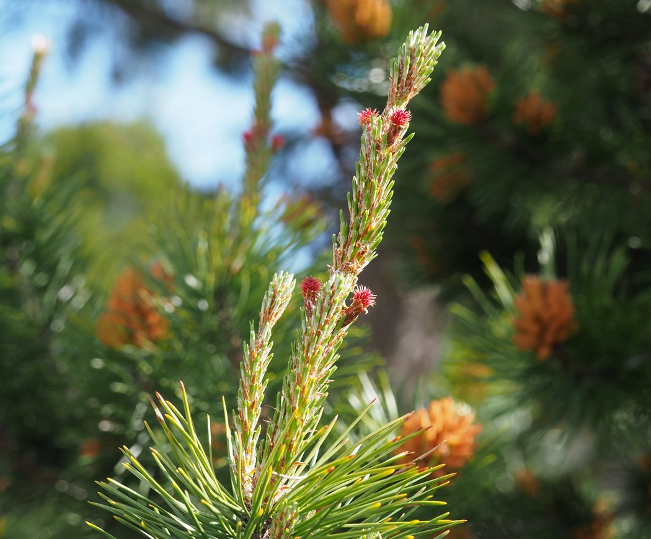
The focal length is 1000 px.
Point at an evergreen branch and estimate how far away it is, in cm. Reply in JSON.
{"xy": [350, 249], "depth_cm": 33.2}
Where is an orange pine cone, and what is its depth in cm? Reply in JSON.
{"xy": [440, 432], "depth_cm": 45.3}
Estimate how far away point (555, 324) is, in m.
0.528
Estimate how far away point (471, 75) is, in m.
0.609
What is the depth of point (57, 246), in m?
0.576
